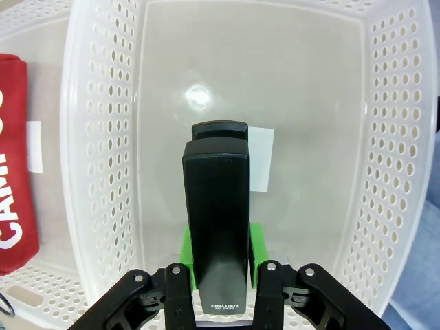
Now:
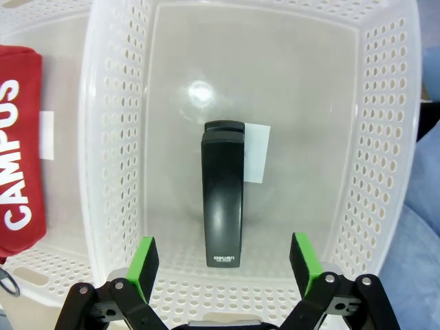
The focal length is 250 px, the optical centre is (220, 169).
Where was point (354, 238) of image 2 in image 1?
[368, 248]
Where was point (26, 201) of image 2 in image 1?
[16, 218]
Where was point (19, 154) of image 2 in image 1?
[6, 168]
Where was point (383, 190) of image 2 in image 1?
[399, 196]
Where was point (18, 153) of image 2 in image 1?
[5, 167]
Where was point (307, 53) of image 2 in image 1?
[311, 48]
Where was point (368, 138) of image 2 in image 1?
[380, 139]
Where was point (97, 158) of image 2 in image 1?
[82, 172]
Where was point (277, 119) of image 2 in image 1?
[281, 121]
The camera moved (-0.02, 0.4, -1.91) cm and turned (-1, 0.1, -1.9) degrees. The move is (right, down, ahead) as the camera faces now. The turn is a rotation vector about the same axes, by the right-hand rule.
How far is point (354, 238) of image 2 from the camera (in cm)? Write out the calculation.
In image 1: (368, 248)
Lens distortion: too large to triangulate
Estimated depth ≈ 18.6 cm
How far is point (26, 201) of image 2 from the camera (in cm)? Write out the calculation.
In image 1: (16, 218)
Lens distortion: too large to triangulate
Estimated depth ≈ 20.2 cm
